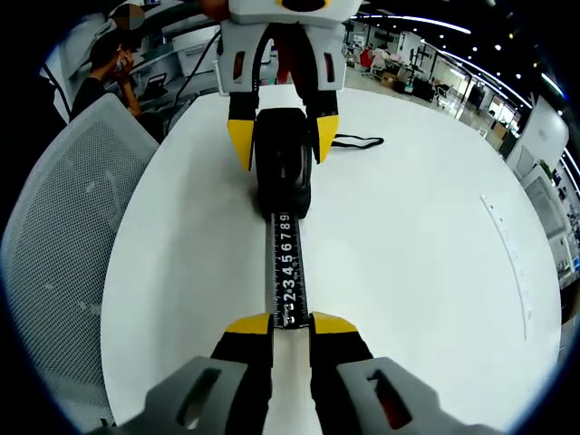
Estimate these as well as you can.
width of the numbered blade, in millimetres? Answer: about 22 millimeters
